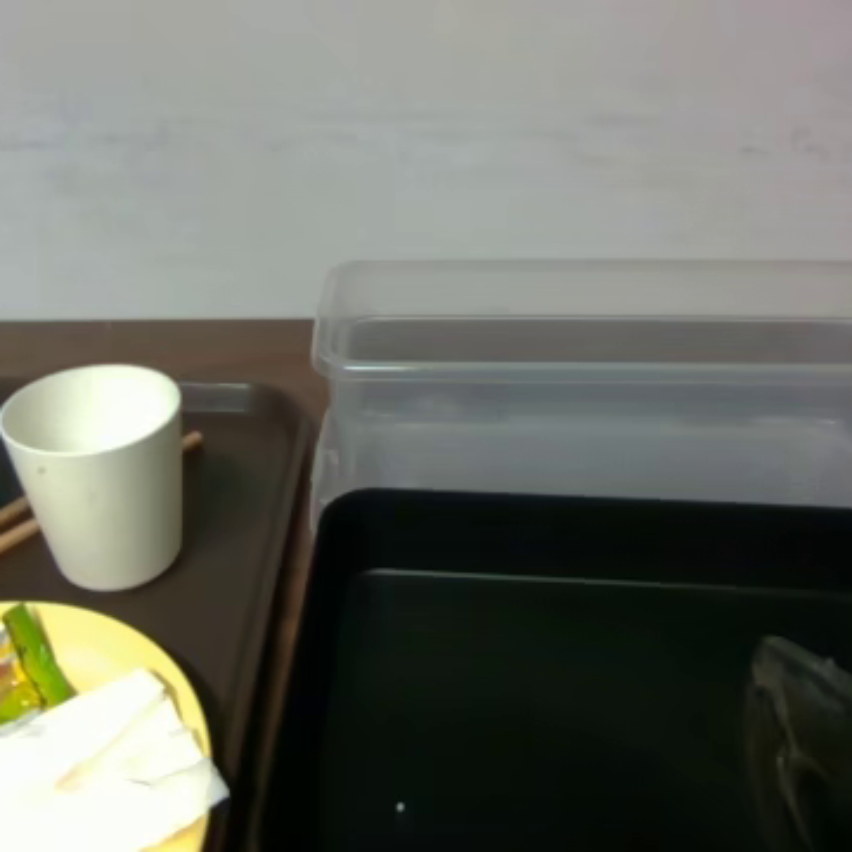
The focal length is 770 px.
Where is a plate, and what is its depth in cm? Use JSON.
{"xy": [102, 649], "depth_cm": 31.1}
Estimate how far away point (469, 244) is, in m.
0.587
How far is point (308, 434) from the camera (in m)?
0.457
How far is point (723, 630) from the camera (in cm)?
32.4
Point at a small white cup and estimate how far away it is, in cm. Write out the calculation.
Pixel: (91, 417)
Opposite edges: (86, 368), (97, 590)
Apparent size = √((97 − 86)² + (590 − 368)²) = 222 px
Physical size ≈ 10.1 cm
Depth = focal length × physical size / apparent size = 770 × 10.1 / 222 = 35.0 cm
